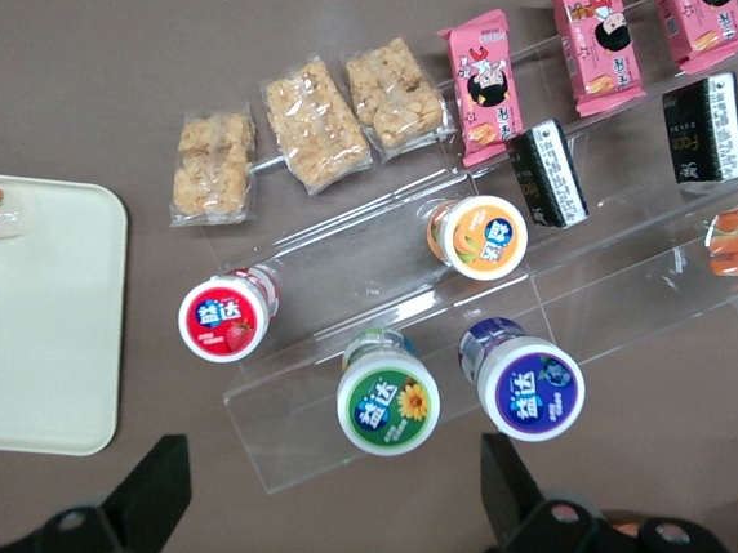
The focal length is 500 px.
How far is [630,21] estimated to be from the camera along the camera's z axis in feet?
1.531

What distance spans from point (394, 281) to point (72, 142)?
1.093 ft

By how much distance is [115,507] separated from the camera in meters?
0.106

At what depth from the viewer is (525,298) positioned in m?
0.495

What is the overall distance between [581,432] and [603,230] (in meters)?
0.209

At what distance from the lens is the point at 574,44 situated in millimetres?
407

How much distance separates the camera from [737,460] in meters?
0.521

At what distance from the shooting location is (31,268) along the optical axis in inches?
18.72

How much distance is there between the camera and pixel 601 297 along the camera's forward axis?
49.7 cm

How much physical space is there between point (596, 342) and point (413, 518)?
10.30 inches

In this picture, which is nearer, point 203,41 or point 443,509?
point 203,41

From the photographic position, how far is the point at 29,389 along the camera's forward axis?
487 millimetres

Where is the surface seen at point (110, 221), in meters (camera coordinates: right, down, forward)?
(-0.247, -0.053, 0.472)

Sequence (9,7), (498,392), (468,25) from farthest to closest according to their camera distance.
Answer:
(9,7) → (468,25) → (498,392)

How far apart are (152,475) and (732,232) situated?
0.365 metres

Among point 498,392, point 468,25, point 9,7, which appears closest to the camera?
point 498,392

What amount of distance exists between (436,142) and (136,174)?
0.288m

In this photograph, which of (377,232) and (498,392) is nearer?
(498,392)

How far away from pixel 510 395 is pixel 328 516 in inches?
13.02

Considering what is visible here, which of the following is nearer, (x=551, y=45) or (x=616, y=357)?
(x=551, y=45)

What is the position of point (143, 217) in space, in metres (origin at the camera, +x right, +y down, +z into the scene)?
(-0.216, -0.057, 0.475)

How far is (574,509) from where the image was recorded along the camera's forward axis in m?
0.095

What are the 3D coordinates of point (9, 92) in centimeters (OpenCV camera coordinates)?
(-33.7, -17.3, 45.9)
